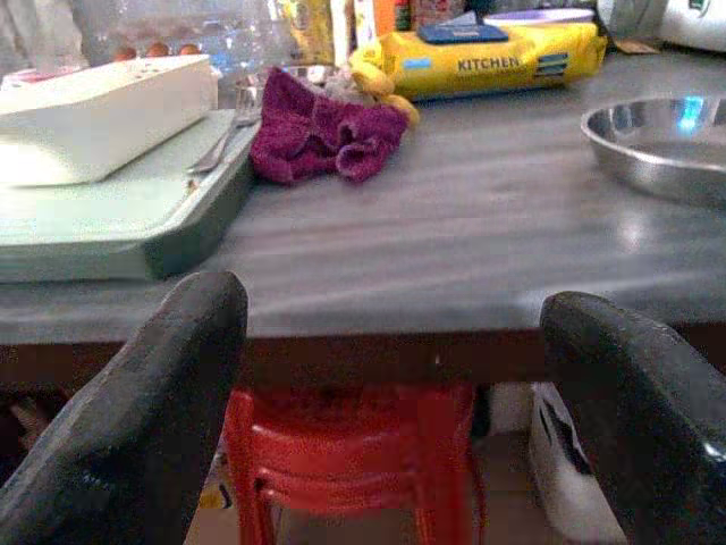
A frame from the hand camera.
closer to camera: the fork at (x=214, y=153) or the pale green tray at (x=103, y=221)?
pale green tray

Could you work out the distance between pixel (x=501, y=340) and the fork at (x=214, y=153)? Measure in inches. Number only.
9.8

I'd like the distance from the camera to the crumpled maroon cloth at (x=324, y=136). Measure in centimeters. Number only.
35.9

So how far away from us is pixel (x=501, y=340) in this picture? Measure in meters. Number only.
0.207

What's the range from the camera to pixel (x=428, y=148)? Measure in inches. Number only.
15.2

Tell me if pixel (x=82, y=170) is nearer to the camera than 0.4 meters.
Yes.

